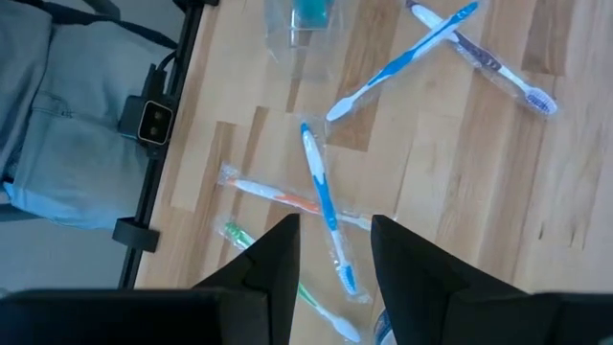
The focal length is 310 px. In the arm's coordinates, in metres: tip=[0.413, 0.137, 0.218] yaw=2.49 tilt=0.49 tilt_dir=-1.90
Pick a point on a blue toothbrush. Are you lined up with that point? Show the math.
Blue toothbrush: pixel (313, 157)
Going straight down, the gripper lands at: (352, 212)
Offset right in the picture ≈ -0.040 m
Offset up in the picture ≈ 0.059 m
Picture right, in the arm's axes = (cos(yaw), sin(yaw)) = (cos(2.49), sin(2.49)) = (-0.795, 0.606)
Picture up, in the arm's axes = (-sin(yaw), cos(yaw)) = (-0.606, -0.795)
Move = offset right * picture right + offset up * picture up = -0.040 * (-0.795, 0.606) + 0.059 * (-0.606, -0.795) = (-0.004, -0.071) m
Target = tip + move = (0.413, 0.137) + (-0.004, -0.071) = (0.409, 0.066) m
Length of the move = sqrt((-0.004)^2 + (-0.071)^2) = 0.071 m
Lined up (within 0.02 m)? 0.071 >= 0.02, so no
